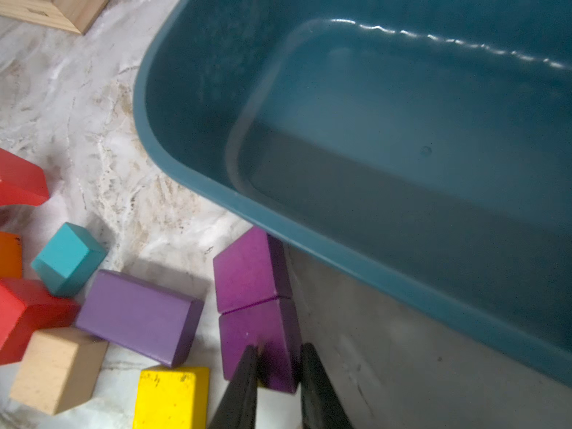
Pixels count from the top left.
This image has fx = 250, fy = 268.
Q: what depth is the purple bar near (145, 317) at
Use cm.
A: I'd estimate 12.4 cm.
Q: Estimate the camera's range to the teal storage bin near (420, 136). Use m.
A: Depth: 0.137 m.
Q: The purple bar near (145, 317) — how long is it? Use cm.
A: Around 6.2 cm long.
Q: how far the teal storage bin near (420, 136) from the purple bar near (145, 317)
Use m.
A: 0.172 m or so.
